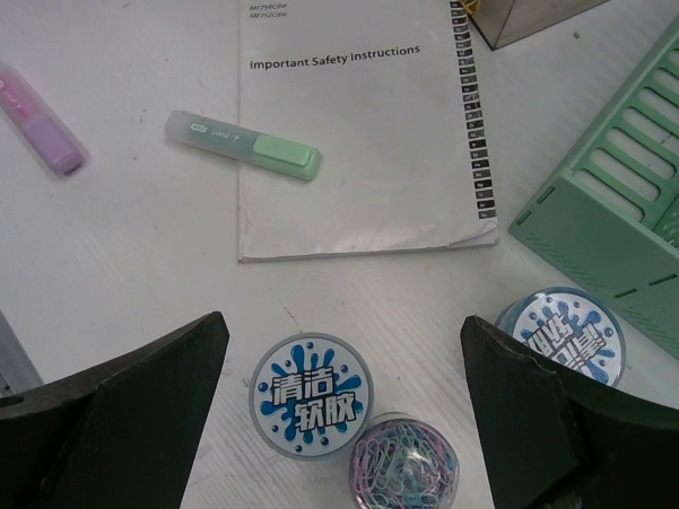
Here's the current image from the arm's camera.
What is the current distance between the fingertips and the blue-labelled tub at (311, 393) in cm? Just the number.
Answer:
8.9
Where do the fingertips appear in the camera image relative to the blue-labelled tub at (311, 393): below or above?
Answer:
above
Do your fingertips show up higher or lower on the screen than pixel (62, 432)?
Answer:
higher
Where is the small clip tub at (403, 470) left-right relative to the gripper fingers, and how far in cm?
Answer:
2.9 to the right
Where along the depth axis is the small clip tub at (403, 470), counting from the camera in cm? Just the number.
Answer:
23.5
